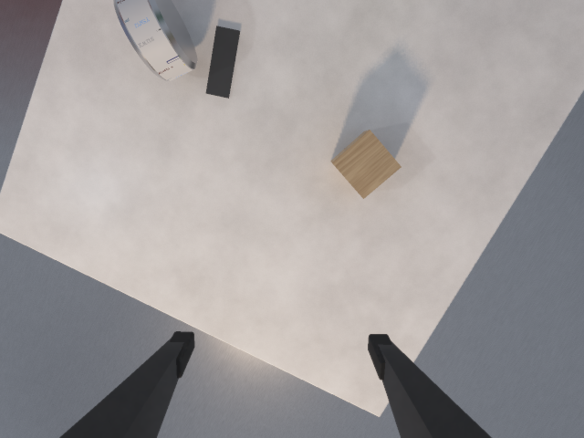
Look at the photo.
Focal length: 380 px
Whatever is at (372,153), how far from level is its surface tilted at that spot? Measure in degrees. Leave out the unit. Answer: 0
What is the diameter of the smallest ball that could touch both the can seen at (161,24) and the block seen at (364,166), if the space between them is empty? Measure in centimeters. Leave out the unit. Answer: 15.8
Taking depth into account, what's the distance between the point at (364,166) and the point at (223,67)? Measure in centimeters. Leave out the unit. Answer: 17.7
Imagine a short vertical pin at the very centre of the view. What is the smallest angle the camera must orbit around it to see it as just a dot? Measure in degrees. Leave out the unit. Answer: 11
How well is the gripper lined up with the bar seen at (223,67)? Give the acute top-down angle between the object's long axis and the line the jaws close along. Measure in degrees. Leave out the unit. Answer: 79
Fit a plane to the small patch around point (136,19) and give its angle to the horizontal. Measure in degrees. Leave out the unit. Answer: 4
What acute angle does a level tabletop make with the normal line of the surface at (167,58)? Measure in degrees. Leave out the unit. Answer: 36
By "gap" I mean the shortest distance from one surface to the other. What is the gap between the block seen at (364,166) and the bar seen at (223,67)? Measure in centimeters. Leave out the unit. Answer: 12.5
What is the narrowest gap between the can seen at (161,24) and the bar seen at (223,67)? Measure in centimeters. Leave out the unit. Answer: 1.5
